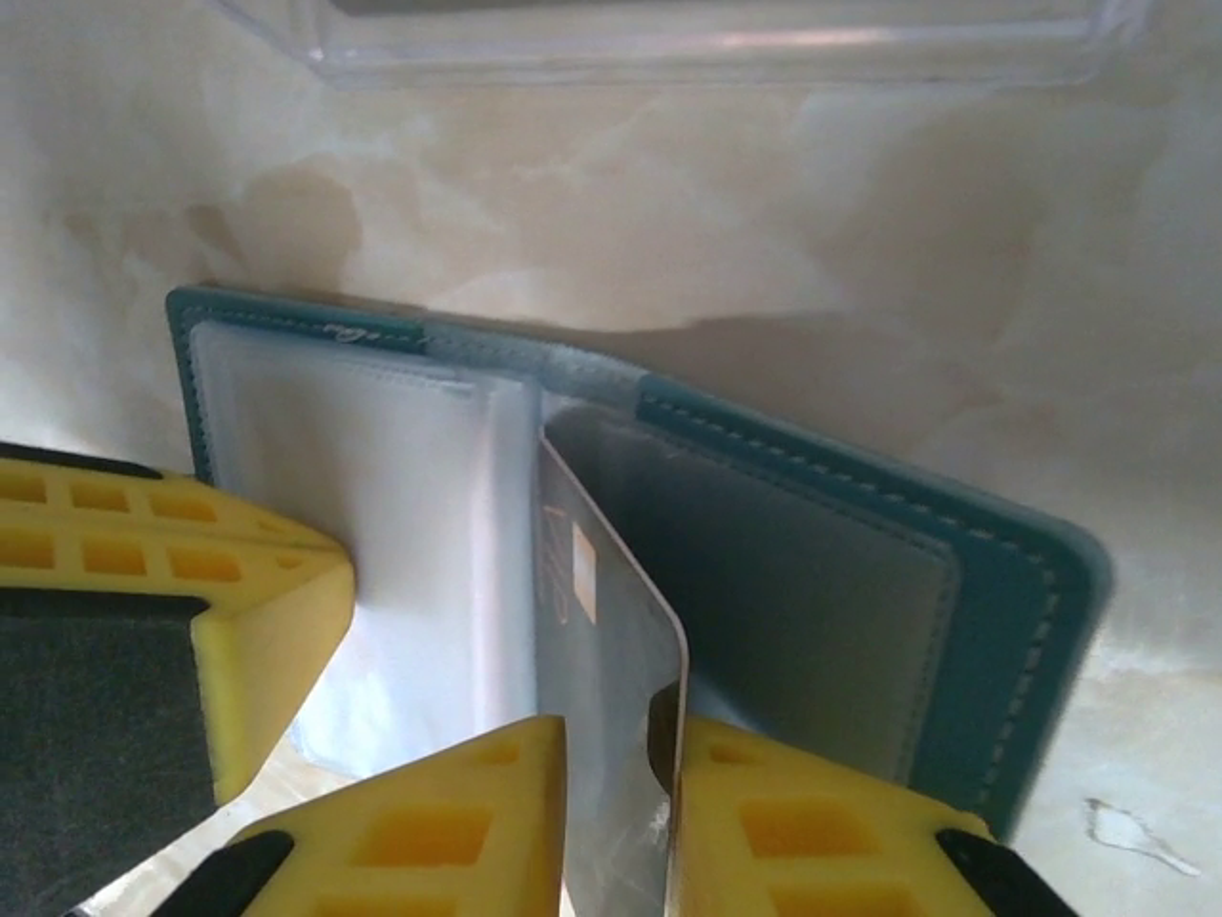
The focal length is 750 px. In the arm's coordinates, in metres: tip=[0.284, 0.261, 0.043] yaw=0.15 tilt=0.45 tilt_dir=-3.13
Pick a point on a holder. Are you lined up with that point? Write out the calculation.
Holder: pixel (993, 575)
Where the gripper would land: (697, 624)
Error right in the image ≈ 0.040 m
Error up in the image ≈ 0.017 m
Image right, in the arm's axes = (cos(yaw), sin(yaw)) = (cos(0.15), sin(0.15)) = (0.989, 0.149)
Image up, in the arm's axes = (-sin(yaw), cos(yaw)) = (-0.149, 0.989)
Move = error right * image right + error up * image up = 0.040 * (0.989, 0.149) + 0.017 * (-0.149, 0.989) = (0.037, 0.023) m
Goal = tip + move = (0.284, 0.261) + (0.037, 0.023) = (0.321, 0.284) m
Distance to move = sqrt(0.037^2 + 0.023^2) = 0.044 m
Lined up (within 0.02 m)? 0.044 >= 0.02, so no
